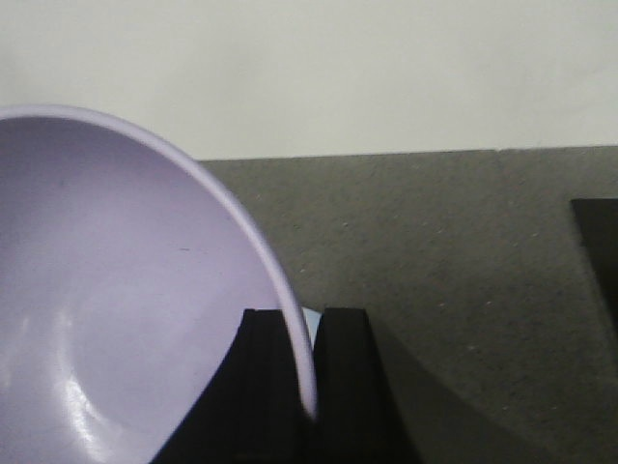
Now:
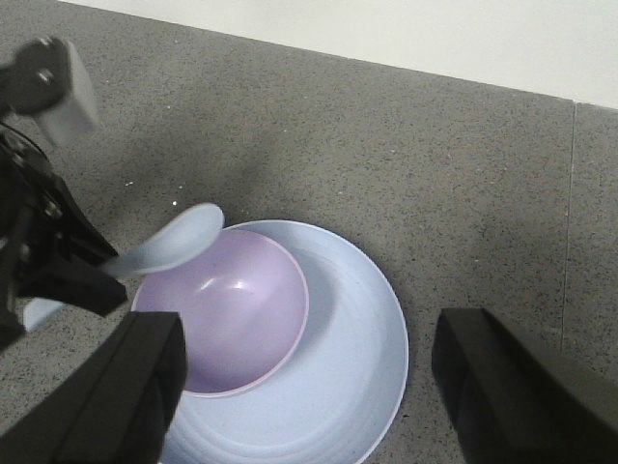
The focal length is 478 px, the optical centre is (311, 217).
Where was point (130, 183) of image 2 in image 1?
hidden
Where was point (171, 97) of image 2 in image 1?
hidden
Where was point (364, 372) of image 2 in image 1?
hidden
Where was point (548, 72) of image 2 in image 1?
[465, 129]
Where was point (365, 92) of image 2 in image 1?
[310, 181]
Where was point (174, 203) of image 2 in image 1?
hidden
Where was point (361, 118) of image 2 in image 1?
[310, 203]
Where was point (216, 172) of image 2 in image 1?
hidden
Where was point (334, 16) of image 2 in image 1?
[268, 124]
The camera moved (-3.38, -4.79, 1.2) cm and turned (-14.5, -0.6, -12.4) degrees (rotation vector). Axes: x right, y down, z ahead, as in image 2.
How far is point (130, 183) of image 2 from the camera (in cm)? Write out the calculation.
Match in image 1: hidden, so can't triangulate
Estimated depth ≈ 50.5 cm
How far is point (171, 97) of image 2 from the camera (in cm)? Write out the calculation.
Match in image 1: hidden, so can't triangulate
Estimated depth ≈ 58.1 cm
